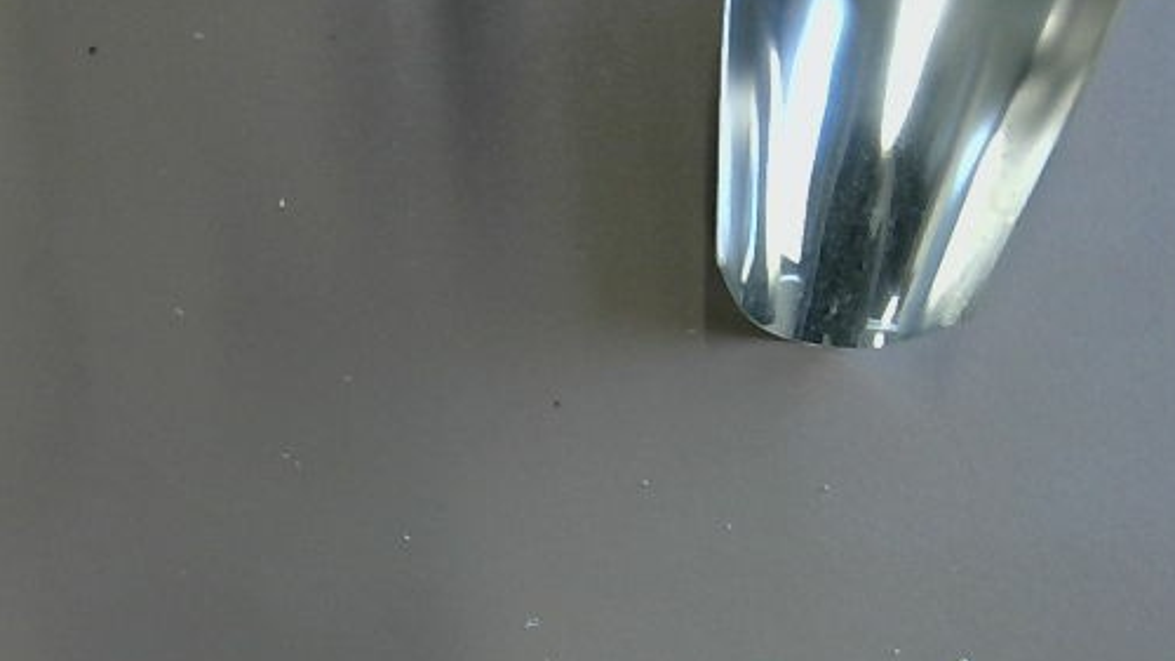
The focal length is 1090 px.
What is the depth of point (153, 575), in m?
0.317
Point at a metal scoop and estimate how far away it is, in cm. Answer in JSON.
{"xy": [912, 43], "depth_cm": 28.6}
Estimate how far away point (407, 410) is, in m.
0.314
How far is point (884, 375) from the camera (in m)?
0.310
